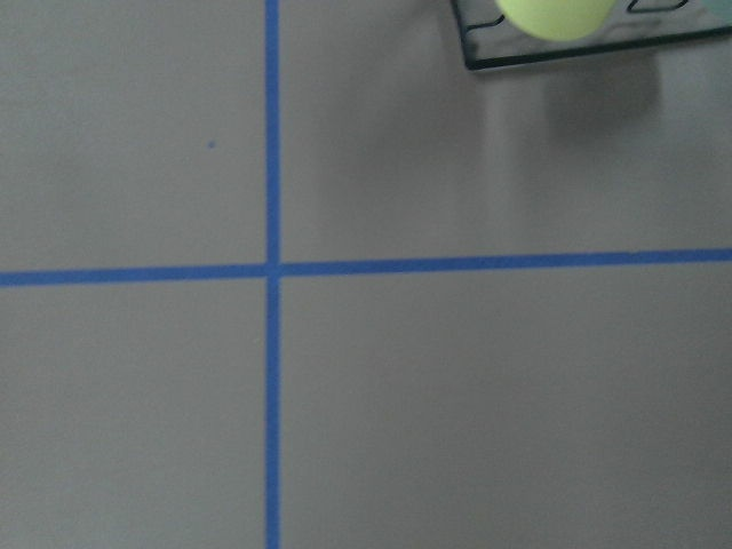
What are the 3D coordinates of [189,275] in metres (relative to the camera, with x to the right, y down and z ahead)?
(-0.127, -0.001, 0.382)

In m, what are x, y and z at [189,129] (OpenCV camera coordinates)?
(-0.130, -0.108, 0.390)

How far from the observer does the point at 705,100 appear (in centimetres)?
42.0

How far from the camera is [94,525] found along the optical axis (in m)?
0.367

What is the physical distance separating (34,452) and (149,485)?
8.2 centimetres

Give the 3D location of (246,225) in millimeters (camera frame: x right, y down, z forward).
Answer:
(-87, -37, 387)

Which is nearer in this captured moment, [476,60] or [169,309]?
[169,309]

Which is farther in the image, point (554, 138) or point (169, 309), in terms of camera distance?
point (554, 138)

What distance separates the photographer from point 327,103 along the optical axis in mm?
398

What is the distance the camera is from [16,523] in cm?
36.4

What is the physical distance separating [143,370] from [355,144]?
0.223 meters

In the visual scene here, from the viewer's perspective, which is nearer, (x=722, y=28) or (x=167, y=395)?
(x=167, y=395)

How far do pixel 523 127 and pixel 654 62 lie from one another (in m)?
0.121

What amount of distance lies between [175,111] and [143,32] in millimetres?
64

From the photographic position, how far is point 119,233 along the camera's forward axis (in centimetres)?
38.1

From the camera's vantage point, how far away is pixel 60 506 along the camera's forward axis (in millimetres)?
366

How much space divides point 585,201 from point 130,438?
1.233 feet

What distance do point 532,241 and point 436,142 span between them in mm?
104

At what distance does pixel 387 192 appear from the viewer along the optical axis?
39.6cm

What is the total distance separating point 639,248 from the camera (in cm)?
40.7

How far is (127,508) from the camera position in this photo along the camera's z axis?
369mm
